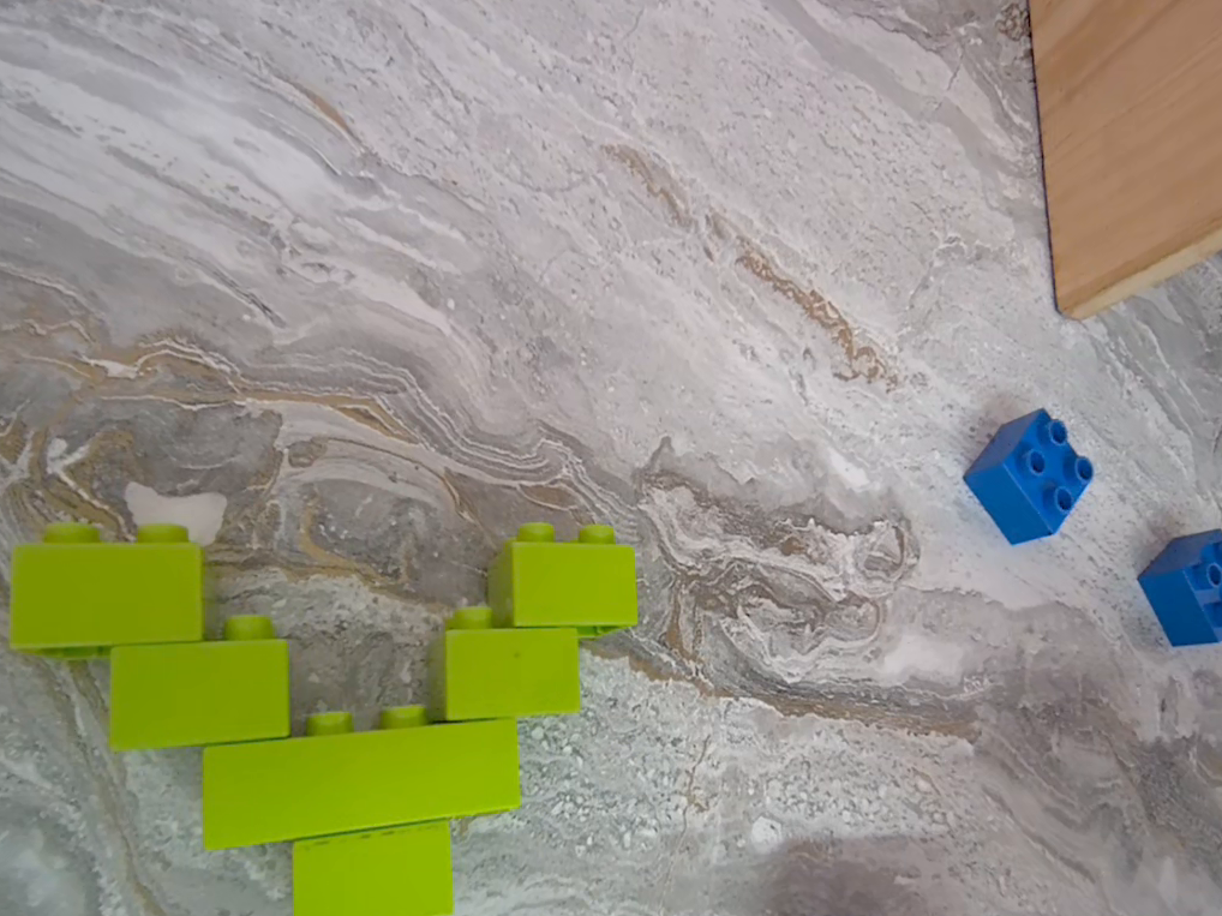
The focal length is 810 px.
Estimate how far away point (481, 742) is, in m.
0.184
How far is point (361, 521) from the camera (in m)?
0.211
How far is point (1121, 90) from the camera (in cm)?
30.6
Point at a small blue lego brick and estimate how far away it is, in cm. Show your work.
Location: (1031, 476)
Edge pixels: (986, 511), (1073, 446)
Size in the image = √((1073 - 986)² + (511 - 446)²) = 109 px
Real size ≈ 3.7 cm
Distance from the camera = focal length · real size / size in the image = 810 · 3.7 / 109 = 27.5 cm
